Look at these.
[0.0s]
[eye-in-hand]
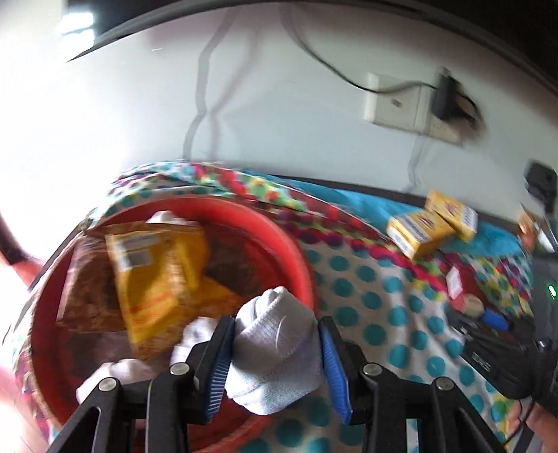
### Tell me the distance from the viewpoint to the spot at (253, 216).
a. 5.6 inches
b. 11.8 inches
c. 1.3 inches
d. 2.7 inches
b

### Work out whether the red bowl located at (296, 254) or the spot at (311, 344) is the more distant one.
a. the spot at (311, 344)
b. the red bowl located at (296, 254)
b

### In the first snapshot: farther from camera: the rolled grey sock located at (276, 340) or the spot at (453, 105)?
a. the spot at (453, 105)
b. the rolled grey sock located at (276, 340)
a

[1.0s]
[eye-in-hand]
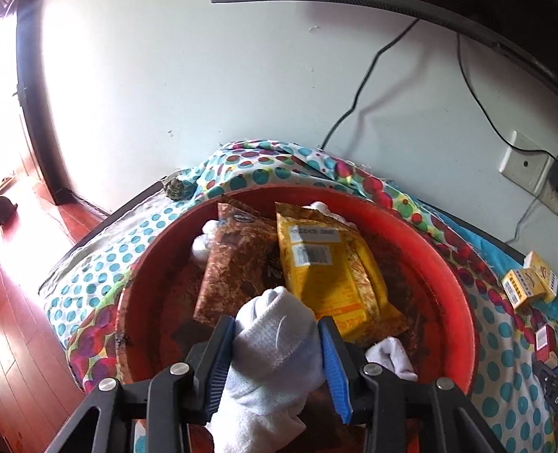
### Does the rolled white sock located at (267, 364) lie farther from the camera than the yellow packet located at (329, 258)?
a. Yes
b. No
b

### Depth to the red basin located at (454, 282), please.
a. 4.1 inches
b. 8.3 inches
b

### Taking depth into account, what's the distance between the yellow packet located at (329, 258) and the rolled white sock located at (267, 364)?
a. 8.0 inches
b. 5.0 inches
b

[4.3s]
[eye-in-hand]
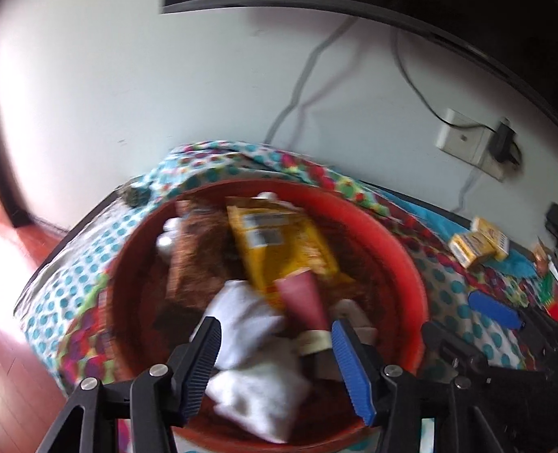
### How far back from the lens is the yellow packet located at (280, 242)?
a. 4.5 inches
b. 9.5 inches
b

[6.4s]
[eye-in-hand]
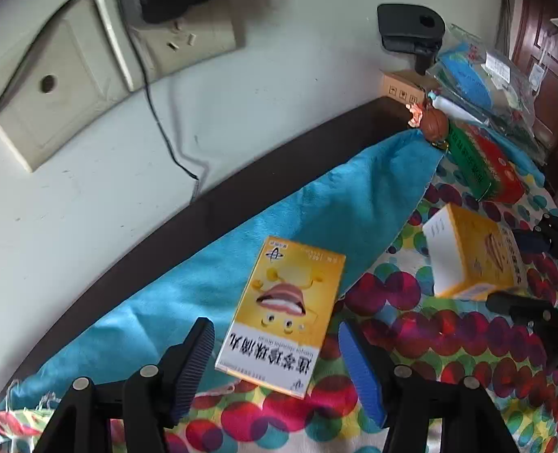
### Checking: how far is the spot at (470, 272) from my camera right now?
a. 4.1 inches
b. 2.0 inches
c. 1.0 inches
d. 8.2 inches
a

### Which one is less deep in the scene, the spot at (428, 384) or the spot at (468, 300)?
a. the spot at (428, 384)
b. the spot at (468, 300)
a

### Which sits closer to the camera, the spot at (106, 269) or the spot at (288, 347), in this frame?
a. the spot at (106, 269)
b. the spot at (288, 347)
b

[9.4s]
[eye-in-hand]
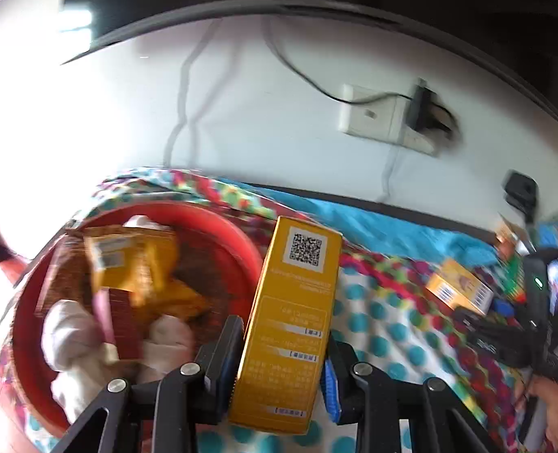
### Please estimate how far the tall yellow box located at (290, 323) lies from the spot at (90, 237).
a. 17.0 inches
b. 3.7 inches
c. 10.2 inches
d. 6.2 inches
c

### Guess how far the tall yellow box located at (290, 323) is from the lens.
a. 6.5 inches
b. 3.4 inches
b

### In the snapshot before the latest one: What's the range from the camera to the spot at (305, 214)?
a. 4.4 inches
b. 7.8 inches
b

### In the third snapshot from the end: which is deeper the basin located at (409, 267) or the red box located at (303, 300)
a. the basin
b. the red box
a

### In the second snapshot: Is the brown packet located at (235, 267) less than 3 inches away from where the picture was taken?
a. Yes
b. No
b

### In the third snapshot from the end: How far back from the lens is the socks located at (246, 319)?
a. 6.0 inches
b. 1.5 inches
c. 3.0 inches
a

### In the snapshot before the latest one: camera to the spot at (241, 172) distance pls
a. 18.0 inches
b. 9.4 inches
b

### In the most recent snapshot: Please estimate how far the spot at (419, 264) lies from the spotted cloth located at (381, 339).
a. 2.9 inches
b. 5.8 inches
b

